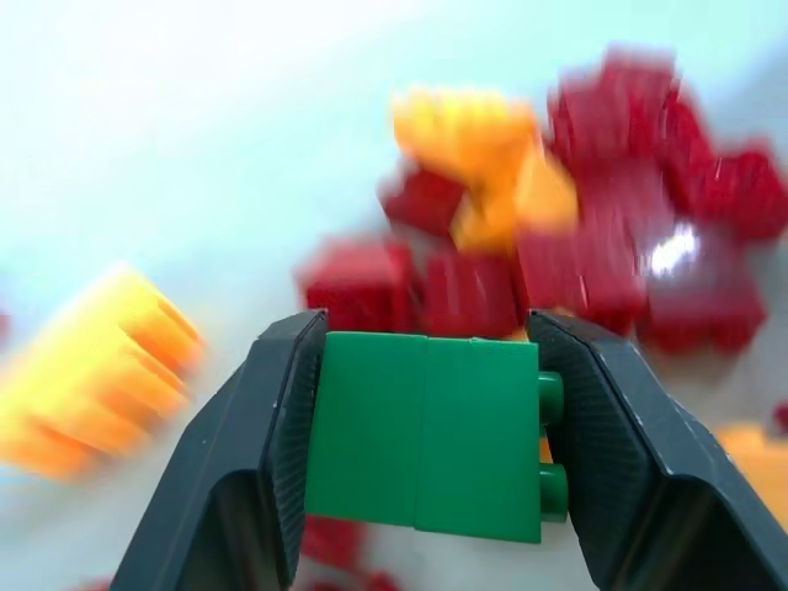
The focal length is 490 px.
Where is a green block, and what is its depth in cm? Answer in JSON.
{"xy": [425, 434], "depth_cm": 8.2}
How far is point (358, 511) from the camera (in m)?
0.080
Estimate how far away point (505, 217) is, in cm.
15.5
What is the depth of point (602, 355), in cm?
7.4
